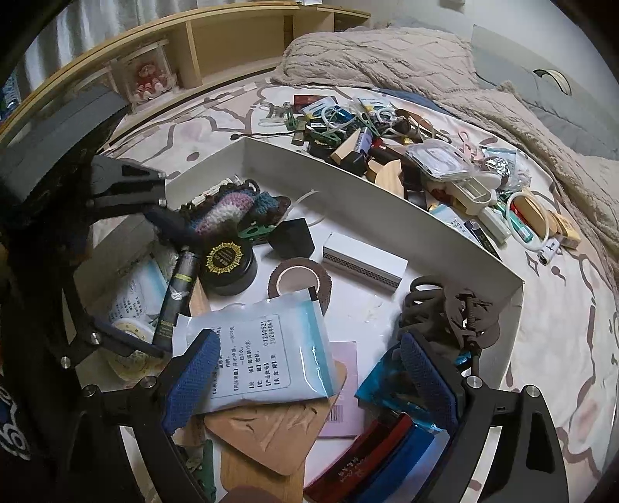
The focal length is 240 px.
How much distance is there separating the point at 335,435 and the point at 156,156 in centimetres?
44.1

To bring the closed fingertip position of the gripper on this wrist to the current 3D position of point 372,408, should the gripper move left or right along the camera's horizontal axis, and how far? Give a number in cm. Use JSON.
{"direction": "right", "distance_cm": 3.8}

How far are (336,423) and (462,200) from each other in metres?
0.26

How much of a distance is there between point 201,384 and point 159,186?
0.521 feet

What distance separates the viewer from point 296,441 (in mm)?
102

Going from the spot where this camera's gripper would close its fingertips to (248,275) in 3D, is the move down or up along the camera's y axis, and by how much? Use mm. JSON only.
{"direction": "up", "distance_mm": 30}

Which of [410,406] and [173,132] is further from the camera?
[173,132]

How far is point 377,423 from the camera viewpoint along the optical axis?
0.386ft

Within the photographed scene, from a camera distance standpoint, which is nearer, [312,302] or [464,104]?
[312,302]

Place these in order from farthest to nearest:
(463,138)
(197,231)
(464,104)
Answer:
(464,104)
(463,138)
(197,231)

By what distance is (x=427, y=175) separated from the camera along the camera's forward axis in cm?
23.1

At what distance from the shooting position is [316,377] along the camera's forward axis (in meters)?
0.11

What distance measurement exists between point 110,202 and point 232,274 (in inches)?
4.32

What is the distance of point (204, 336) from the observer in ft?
0.33

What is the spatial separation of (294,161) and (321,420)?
0.702 ft

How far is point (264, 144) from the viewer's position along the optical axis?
22.6 cm

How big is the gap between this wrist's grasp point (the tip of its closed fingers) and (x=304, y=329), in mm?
5

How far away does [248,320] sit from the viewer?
13.6 centimetres

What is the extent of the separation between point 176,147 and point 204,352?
371 millimetres

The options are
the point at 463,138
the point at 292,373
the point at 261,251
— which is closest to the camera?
the point at 292,373

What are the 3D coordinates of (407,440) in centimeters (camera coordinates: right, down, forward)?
(5.9, 10.7, 10.9)

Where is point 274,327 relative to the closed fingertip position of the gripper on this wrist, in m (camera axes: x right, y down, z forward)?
(-0.022, -0.002, 0.003)

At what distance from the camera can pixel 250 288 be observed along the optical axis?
0.18 metres

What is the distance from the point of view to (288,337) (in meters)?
0.13

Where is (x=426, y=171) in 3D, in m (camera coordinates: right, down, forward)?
(0.130, -0.107, 0.231)

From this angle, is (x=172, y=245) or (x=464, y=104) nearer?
(x=172, y=245)

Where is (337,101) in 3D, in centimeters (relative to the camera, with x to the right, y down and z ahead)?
(5.2, -33.2, 39.7)
